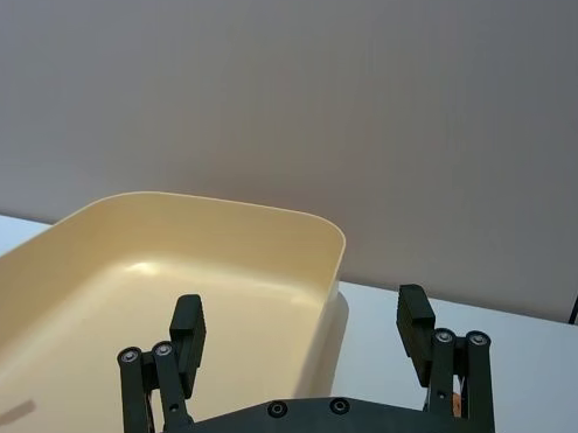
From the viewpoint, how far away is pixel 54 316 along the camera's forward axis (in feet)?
1.293

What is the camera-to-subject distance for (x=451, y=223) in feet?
1.355

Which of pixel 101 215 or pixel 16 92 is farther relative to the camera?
pixel 16 92

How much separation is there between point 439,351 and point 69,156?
47.5cm

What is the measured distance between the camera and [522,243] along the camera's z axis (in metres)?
0.402

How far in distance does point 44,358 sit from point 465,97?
38.9cm

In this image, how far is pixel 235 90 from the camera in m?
0.413

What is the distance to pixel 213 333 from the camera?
1.294ft

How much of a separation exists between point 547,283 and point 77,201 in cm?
50.0

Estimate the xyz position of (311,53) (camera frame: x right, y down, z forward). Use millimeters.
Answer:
(18, -136, 379)

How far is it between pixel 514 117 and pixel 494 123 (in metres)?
0.015

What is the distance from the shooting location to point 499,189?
38.6 cm

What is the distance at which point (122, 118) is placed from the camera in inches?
18.23

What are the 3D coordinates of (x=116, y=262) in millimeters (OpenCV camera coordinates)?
(-173, 46, 462)

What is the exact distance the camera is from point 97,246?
44.1 centimetres

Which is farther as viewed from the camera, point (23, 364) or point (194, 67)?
point (194, 67)

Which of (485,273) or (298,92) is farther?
(485,273)

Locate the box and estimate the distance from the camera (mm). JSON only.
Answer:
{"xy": [209, 202], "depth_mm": 443}
